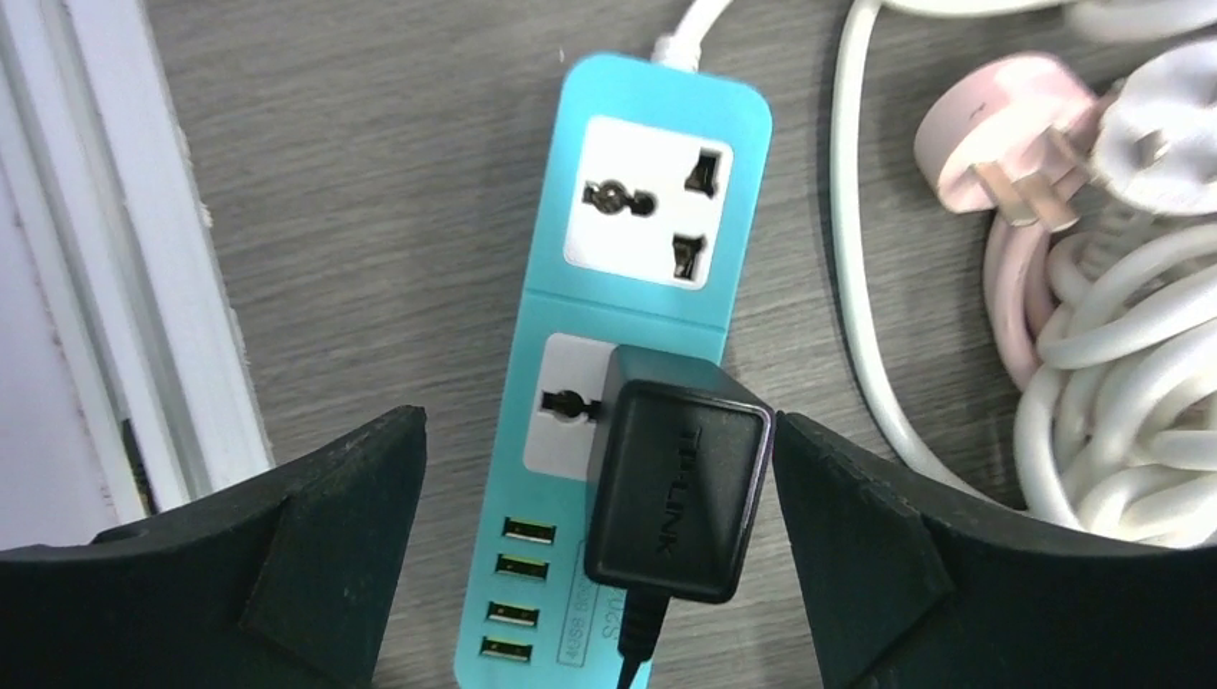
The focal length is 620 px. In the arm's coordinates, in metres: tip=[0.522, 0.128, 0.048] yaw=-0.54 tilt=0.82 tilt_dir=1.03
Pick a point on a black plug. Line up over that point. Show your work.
Black plug: at (682, 445)
Spot straight below the gripper: (598, 422)
Offset right in the image ≈ 0.014 m
Offset up in the image ≈ 0.005 m, ignoring height (the point only appears below the landing spot because of the viewpoint)
Image right, in the arm's axes = (cos(yaw), sin(yaw)) = (cos(-0.54), sin(-0.54)) = (0.858, -0.514)
Image up, in the arm's axes = (-sin(yaw), cos(yaw)) = (0.514, 0.858)
Move = offset right × image right + offset up × image up = 0.014 × (0.858, -0.514) + 0.005 × (0.514, 0.858) = (0.015, -0.003) m
Target = tip + move = (0.522, 0.128) + (0.015, -0.003) = (0.537, 0.125) m
Length of the move = √(0.015² + (-0.003)²) = 0.015 m
Lined up before the move (within 0.02 m)? 0.015 < 0.02, so yes
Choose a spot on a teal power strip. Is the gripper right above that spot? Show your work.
Teal power strip: at (660, 129)
Spot straight below the gripper: (598, 422)
Offset right in the image ≈ 0.015 m
Offset up in the image ≈ 0.067 m
Image right, in the arm's axes = (cos(yaw), sin(yaw)) = (cos(-0.54), sin(-0.54)) = (0.858, -0.514)
Image up, in the arm's axes = (-sin(yaw), cos(yaw)) = (0.514, 0.858)
Move = offset right × image right + offset up × image up = 0.015 × (0.858, -0.514) + 0.067 × (0.514, 0.858) = (0.047, 0.050) m
Target = tip + move = (0.522, 0.128) + (0.047, 0.050) = (0.569, 0.178) m
Length of the move = √(0.047² + 0.050²) = 0.069 m
Lined up (within 0.02 m)? 0.069 ≥ 0.02, so no
